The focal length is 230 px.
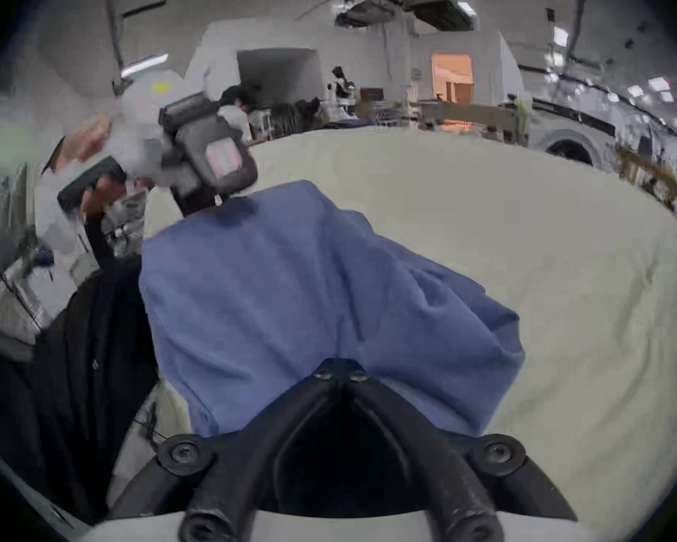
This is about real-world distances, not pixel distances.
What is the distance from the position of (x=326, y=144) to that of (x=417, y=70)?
6.403m

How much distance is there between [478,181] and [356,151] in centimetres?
31.6

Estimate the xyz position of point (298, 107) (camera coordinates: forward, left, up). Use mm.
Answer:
(4000, 879, 3519)

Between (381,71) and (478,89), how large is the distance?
2550mm

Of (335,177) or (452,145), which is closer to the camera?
(335,177)

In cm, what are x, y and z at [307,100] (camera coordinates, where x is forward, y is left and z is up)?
(434.6, 77.2, 407.9)

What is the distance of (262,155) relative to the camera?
0.632 meters

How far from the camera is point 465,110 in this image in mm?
1086

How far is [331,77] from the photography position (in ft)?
12.418

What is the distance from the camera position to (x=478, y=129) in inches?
59.16

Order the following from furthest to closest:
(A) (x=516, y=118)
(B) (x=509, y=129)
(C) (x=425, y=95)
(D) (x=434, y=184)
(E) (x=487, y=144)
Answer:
(C) (x=425, y=95) > (B) (x=509, y=129) > (A) (x=516, y=118) > (E) (x=487, y=144) > (D) (x=434, y=184)

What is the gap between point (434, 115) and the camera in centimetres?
134.1

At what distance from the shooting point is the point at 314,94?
411.0 cm

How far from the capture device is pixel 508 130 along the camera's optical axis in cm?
107.8

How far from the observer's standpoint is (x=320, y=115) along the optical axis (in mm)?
4135

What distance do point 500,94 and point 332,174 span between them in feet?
20.841

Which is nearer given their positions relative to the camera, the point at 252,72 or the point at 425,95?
the point at 252,72

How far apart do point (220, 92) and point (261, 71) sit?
2.095 meters

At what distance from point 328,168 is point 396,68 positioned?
6.462 metres

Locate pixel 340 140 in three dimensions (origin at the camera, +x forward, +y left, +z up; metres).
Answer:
(0.665, -0.006, 0.431)

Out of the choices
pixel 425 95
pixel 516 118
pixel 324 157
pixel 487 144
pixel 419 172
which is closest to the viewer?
pixel 419 172

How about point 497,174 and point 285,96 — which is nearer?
point 497,174

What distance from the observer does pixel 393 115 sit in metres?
4.406
